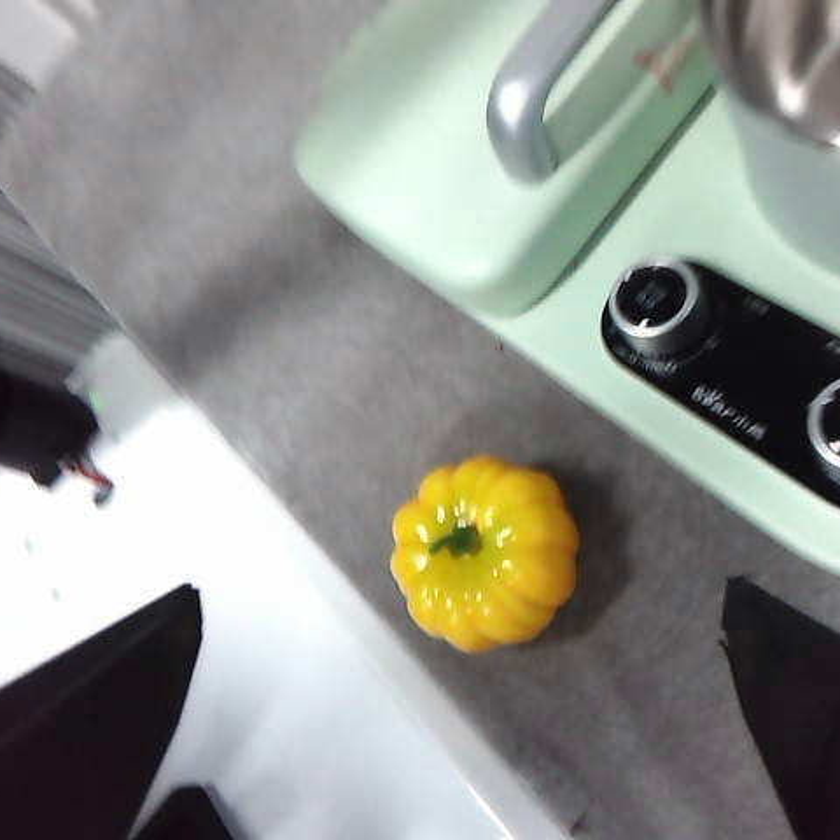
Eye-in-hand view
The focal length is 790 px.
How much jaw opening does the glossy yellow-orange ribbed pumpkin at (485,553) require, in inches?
Around 3.1 in, I'd say.
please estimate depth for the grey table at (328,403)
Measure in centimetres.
I'd estimate 45.1 cm.
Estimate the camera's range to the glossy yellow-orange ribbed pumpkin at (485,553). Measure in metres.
Looks like 0.318 m.
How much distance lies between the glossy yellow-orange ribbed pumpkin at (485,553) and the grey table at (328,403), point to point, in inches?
Around 6.7 in, point to point.
